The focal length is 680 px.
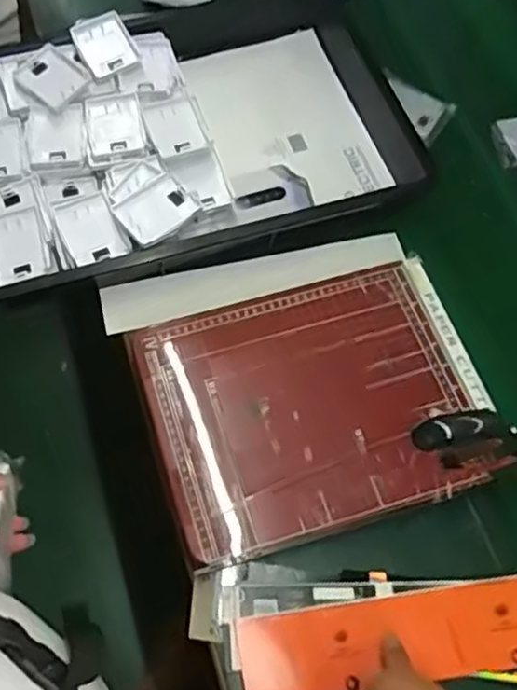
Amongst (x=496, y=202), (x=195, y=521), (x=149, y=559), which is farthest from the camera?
(x=149, y=559)

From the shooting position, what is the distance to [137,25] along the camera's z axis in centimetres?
90.2

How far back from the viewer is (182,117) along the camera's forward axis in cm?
84.4

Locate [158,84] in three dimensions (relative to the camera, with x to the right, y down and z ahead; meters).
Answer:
(-0.132, -0.342, 0.863)

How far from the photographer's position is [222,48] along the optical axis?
0.967 meters

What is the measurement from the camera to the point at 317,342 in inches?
29.97

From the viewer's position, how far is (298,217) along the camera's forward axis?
0.807 meters

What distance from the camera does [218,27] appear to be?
94.6 centimetres

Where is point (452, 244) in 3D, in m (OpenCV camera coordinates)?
(0.254, -0.137, 0.953)

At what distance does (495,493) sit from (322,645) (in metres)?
0.426

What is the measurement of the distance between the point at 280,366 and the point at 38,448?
3.350 feet

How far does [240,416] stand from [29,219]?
33.8 centimetres

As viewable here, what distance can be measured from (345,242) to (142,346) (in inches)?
11.40

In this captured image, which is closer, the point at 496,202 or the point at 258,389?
the point at 258,389

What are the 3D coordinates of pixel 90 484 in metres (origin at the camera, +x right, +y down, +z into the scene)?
(-0.397, 0.323, 1.578)

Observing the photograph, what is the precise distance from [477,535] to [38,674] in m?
0.463

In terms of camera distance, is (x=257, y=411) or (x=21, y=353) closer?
(x=257, y=411)

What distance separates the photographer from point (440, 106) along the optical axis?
3.150 feet

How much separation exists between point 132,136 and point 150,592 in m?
0.989

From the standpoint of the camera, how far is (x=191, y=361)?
736 mm

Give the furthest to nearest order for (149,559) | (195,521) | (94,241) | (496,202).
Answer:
(149,559)
(496,202)
(94,241)
(195,521)

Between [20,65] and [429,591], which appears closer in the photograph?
[429,591]

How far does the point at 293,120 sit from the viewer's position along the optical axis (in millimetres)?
1082
